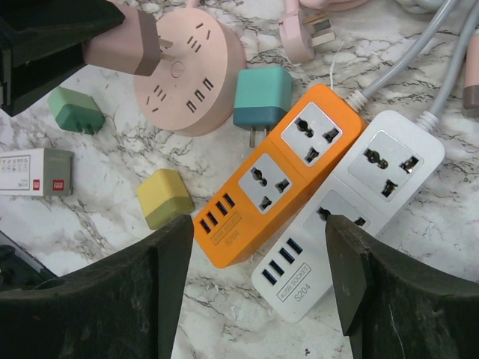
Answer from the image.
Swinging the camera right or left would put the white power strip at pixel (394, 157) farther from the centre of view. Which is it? left
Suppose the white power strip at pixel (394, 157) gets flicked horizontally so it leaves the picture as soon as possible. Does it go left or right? right
